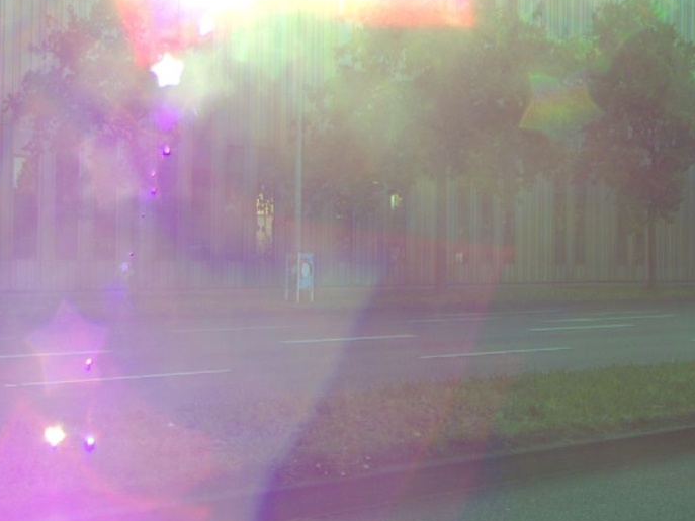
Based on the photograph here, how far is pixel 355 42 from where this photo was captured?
1181 inches

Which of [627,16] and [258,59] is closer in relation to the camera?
[258,59]

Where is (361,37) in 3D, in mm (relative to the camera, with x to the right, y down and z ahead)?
(296, -5708, 27083)

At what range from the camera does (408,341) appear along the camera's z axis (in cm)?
1447

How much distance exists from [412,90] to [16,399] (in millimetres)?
20182

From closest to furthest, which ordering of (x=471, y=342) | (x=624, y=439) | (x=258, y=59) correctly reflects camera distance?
(x=624, y=439), (x=471, y=342), (x=258, y=59)

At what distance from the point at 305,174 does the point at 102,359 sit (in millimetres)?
16950

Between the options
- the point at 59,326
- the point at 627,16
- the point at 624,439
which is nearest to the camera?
the point at 624,439

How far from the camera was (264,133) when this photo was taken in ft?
109

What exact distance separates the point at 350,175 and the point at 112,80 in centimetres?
717

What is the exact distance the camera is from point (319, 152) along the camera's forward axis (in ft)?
90.3

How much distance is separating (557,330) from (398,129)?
1120cm

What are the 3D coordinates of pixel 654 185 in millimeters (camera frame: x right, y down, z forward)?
(9333, -2293, 34011)

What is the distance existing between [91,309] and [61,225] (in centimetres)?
916

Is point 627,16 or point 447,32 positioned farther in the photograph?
point 627,16

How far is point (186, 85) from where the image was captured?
2113 centimetres

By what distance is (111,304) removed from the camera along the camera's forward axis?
2059cm

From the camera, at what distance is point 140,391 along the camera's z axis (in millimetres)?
8501

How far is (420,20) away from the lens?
25.9 m

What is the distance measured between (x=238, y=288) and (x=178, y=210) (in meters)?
4.53

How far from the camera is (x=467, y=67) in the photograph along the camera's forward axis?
27.5 metres

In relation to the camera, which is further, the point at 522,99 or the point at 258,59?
the point at 258,59

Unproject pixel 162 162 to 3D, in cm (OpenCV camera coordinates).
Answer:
(-583, -298, 3091)
